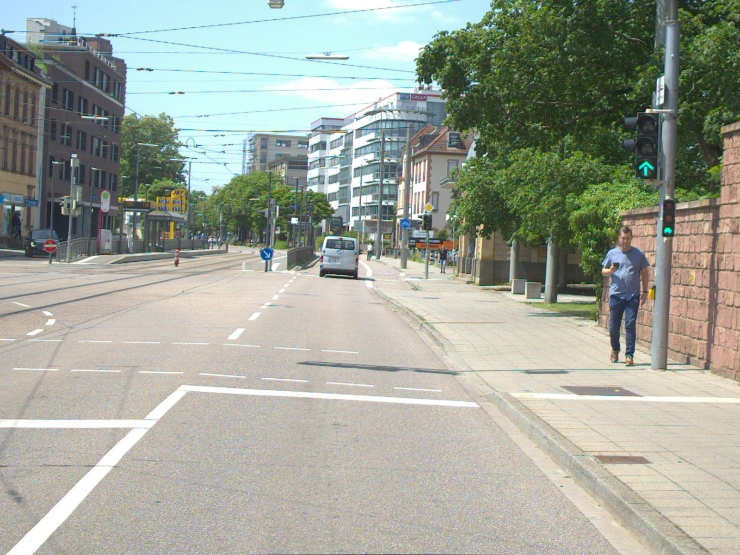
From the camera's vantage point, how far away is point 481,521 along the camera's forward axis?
855 centimetres

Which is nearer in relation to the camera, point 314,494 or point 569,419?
point 314,494

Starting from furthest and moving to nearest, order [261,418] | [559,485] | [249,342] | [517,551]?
[249,342] → [261,418] → [559,485] → [517,551]

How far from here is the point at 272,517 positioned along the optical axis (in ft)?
28.2

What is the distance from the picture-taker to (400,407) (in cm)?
1439

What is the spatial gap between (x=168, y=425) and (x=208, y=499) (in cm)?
313

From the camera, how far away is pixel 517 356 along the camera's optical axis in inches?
842

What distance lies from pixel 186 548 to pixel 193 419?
5046 mm

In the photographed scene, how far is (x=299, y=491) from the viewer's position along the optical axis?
9376 millimetres

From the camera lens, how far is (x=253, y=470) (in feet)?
33.2

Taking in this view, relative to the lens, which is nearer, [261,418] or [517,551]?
[517,551]

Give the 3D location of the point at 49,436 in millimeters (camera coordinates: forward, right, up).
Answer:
(11493, -2324, -1143)

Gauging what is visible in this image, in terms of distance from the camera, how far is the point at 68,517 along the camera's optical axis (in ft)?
27.1

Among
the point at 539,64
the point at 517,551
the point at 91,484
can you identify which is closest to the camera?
the point at 517,551

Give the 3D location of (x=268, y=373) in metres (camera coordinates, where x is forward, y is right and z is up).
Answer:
(17.15, -1.10, -1.03)

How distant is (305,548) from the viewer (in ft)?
25.3

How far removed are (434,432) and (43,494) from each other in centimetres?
428

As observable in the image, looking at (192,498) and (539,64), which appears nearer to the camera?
(192,498)

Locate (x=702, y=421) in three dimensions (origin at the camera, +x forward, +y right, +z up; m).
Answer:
(12.95, 2.71, -1.16)

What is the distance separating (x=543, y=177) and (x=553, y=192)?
27.1 inches

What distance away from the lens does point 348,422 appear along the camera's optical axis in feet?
42.1

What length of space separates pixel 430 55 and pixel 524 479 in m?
23.3

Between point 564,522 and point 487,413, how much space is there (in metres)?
5.60
